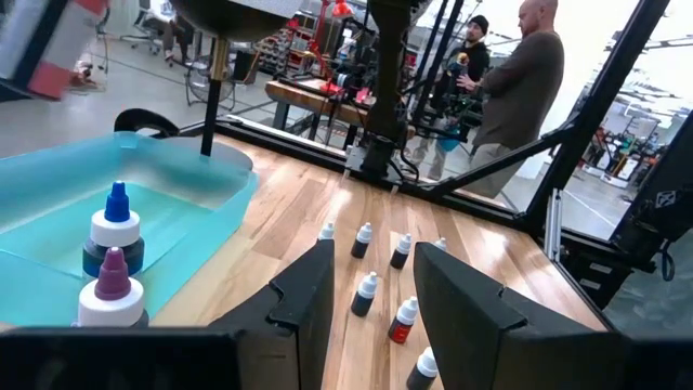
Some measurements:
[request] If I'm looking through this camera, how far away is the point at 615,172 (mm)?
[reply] Depth: 3655 millimeters.
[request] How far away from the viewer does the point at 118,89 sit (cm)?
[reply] 353.4 centimeters or so.
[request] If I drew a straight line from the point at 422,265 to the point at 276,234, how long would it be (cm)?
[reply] It comes to 39.4 centimeters.
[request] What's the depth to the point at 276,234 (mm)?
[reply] About 471 millimeters.
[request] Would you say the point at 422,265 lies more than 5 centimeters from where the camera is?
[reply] Yes.
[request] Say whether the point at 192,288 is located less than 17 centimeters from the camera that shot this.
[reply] No.
